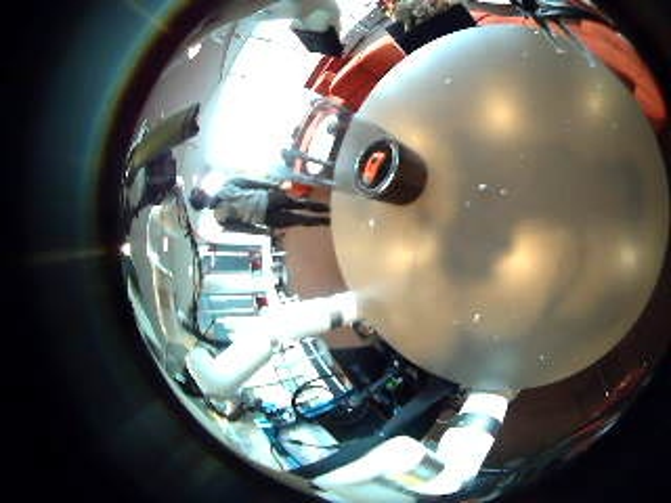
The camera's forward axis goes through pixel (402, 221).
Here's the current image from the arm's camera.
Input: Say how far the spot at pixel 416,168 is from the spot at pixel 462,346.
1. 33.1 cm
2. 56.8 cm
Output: 1
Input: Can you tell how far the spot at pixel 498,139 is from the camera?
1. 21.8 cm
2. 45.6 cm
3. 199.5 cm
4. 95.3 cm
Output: 1
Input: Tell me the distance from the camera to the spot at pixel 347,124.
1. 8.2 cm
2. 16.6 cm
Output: 2
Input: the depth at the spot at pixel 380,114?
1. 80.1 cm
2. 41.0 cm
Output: 2
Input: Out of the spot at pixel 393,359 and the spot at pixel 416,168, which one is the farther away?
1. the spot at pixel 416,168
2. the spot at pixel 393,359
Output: 2
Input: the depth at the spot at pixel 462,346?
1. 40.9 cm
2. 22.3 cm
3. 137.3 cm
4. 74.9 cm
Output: 2
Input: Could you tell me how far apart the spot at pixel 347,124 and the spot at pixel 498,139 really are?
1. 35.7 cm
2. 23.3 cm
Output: 2
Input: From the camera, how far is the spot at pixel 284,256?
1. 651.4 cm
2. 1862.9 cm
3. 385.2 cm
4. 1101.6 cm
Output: 3
